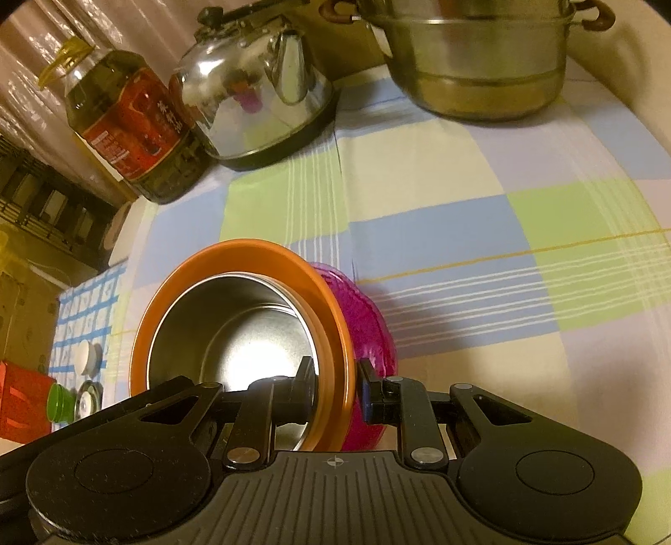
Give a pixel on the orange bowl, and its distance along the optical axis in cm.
(x=235, y=255), 15.9 centimetres

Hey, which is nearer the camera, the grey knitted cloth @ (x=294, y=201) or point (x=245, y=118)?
This photo doesn't show any grey knitted cloth.

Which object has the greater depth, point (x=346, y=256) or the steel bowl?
point (x=346, y=256)

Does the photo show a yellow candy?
nope

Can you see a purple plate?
yep

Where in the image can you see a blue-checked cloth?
(x=84, y=318)

